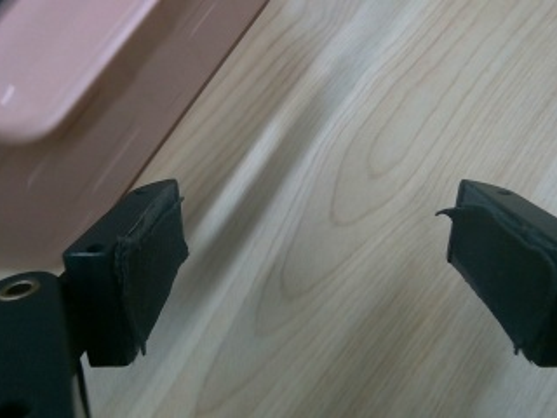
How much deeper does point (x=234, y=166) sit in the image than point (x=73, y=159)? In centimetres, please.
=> approximately 2.9 cm
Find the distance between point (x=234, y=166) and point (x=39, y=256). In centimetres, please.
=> approximately 7.3 cm
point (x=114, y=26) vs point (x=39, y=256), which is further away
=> point (x=39, y=256)
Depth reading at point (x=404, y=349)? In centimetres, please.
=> approximately 11.7 cm
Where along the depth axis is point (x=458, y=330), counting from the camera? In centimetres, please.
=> approximately 11.5 cm
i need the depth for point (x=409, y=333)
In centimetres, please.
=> approximately 11.8 cm
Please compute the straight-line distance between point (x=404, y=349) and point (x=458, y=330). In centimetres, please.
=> approximately 1.8 cm
